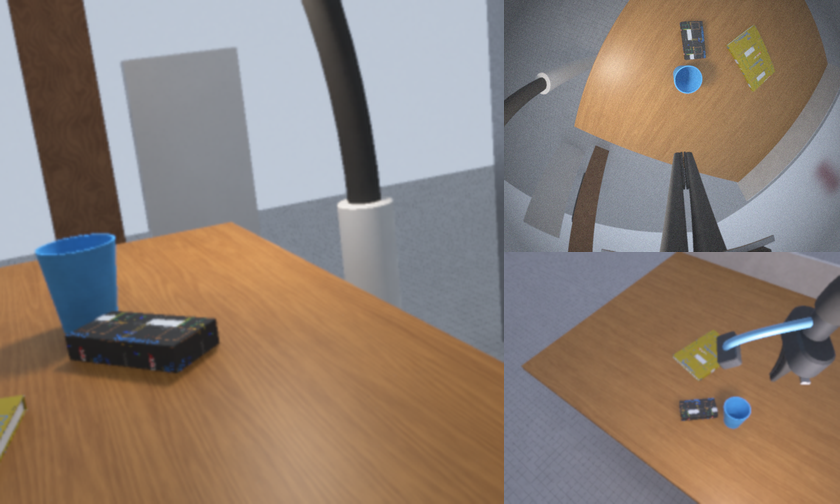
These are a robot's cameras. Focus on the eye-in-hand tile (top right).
Side offset from my fingertips to the cup, in inches? Use a full sentence. -> Measured sideways from the fingers, the position of the cup is 2.0 inches right.
left or right of the gripper, the box? Use a full sentence. -> The box is positioned to the gripper's right.
How much reach is still needed along the approach axis to get level with the box, in inches? Use a full sentence. -> Only counting the approach direction, the box is forward of the fingertip plane by 14.6 inches.
How far ahead, along the approach direction, is the cup from the gripper fingers, in inches? Use a full sentence. -> Counting only the direction the gripper points, the cup is ahead of the jaw tips by 14.7 inches.
